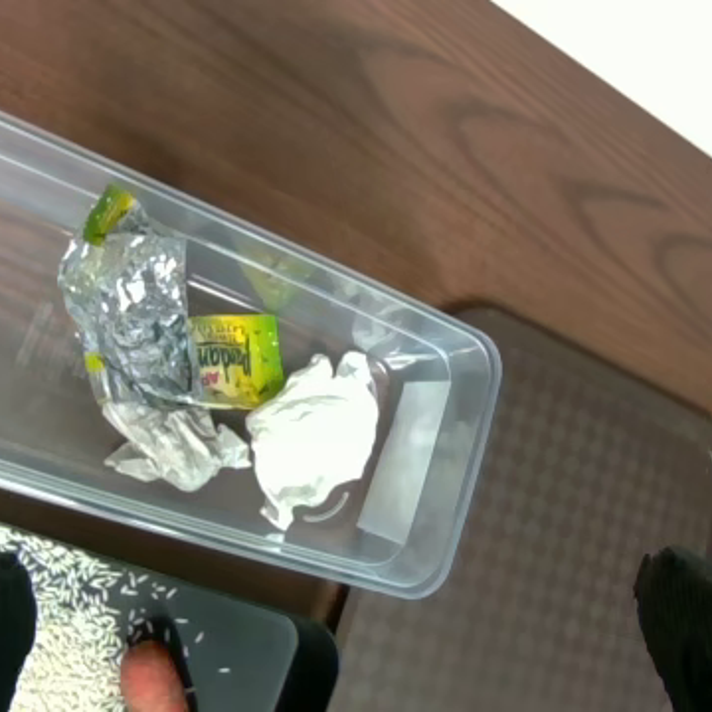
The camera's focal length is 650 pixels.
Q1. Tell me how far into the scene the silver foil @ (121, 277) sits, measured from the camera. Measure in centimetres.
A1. 27.4 centimetres

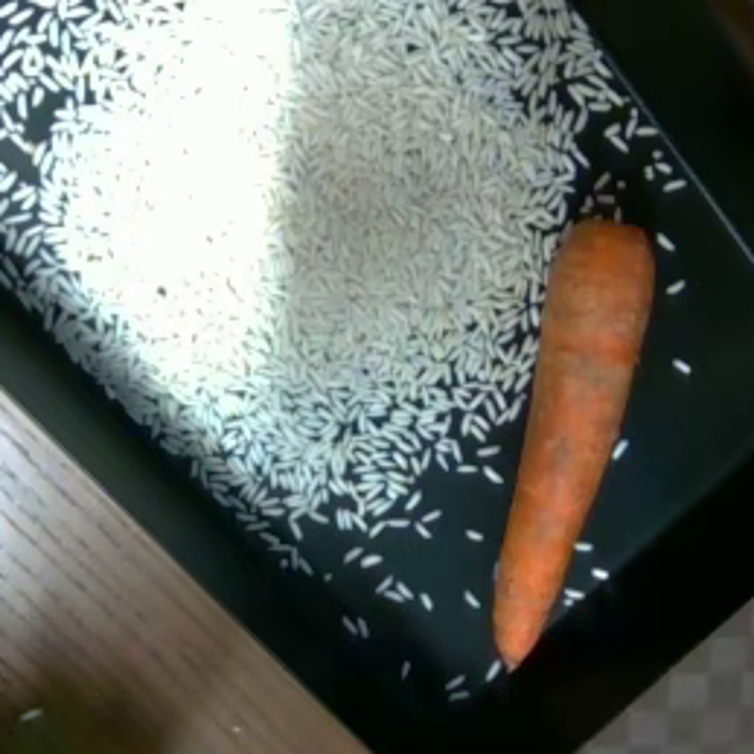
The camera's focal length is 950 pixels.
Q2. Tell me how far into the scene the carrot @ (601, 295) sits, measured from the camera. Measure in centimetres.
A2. 24.8 centimetres

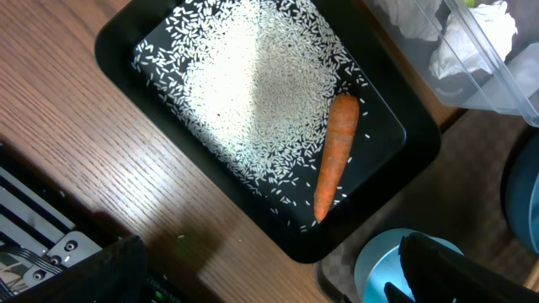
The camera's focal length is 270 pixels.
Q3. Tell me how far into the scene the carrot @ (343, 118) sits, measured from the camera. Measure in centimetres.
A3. 25.2 centimetres

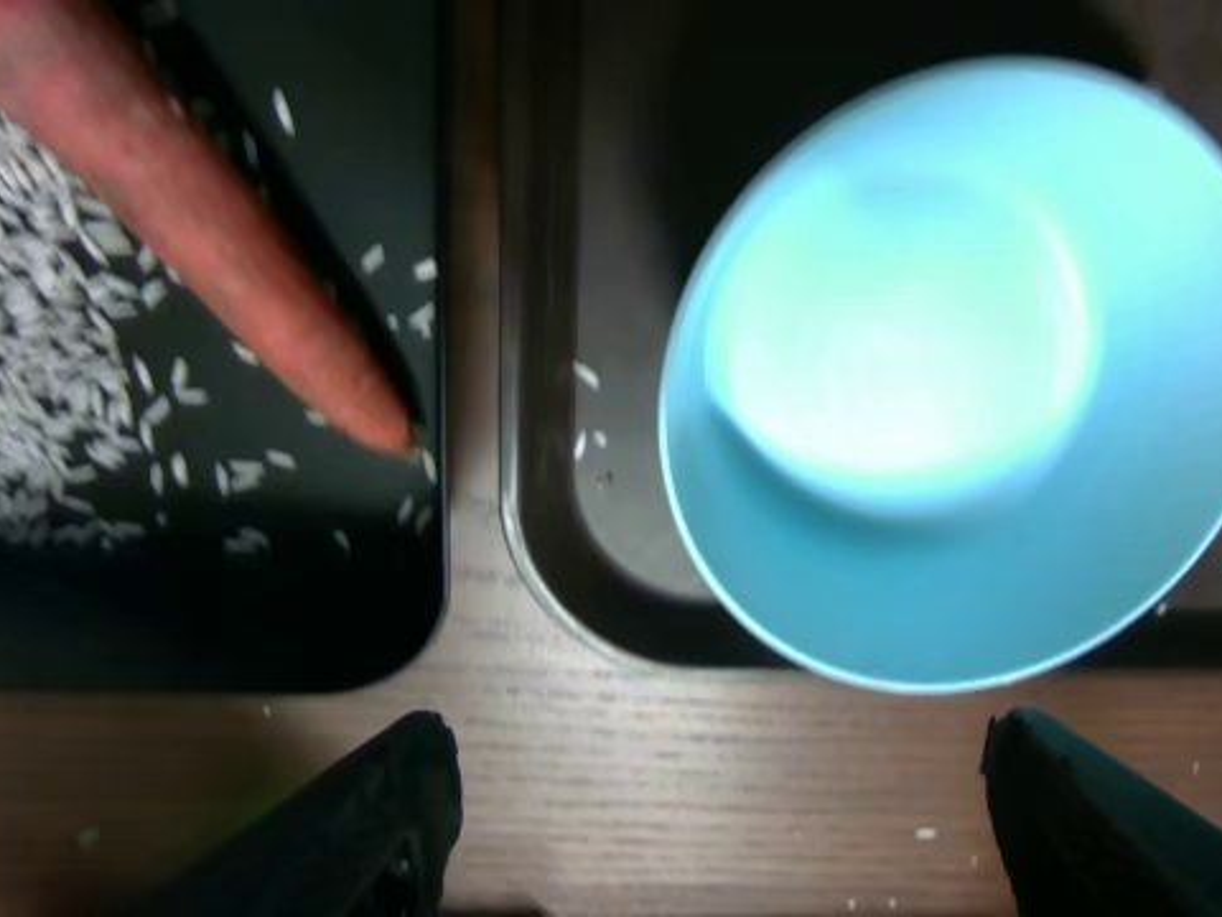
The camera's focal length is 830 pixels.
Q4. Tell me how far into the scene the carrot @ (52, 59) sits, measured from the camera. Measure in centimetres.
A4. 13.5 centimetres

